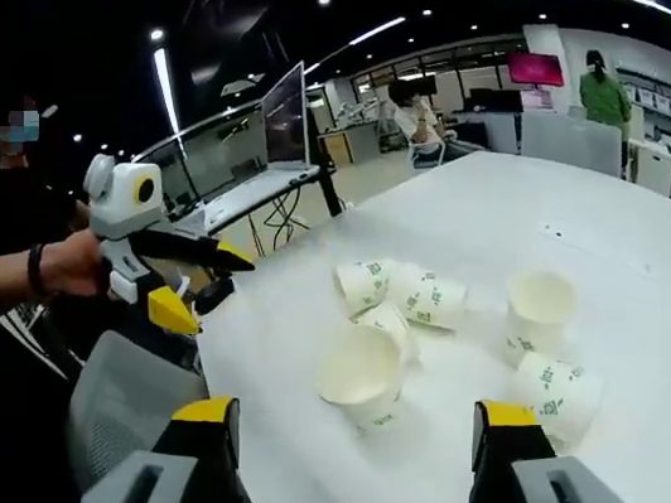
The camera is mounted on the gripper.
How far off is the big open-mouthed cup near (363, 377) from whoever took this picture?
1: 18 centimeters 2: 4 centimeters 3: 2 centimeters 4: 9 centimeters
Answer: 1
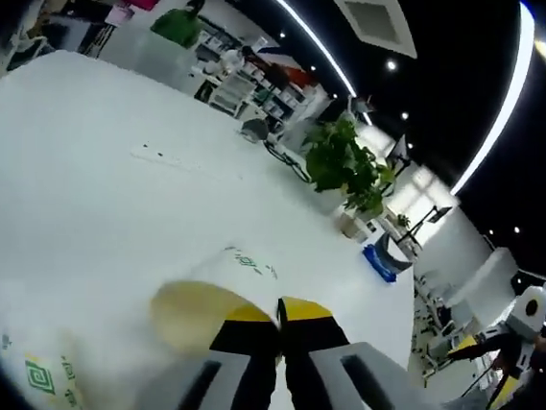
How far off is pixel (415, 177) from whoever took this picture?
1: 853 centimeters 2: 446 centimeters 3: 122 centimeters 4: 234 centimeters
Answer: 2
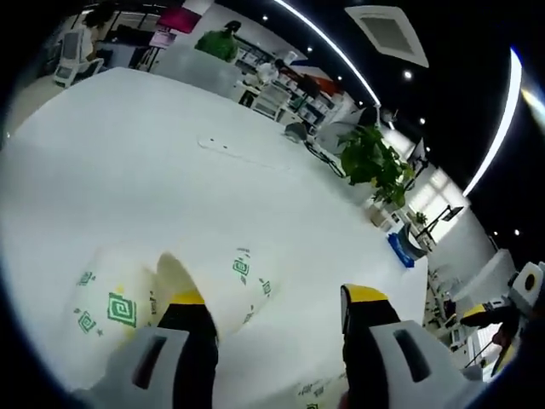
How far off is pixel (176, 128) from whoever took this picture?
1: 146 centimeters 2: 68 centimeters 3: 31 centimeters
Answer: 3
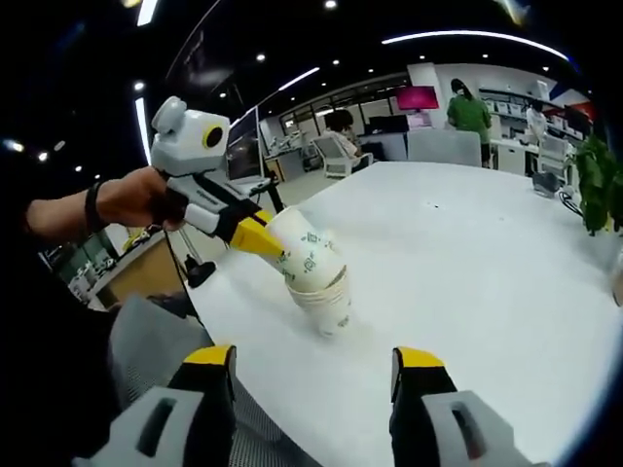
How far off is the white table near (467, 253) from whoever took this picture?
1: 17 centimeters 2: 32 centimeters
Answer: 2
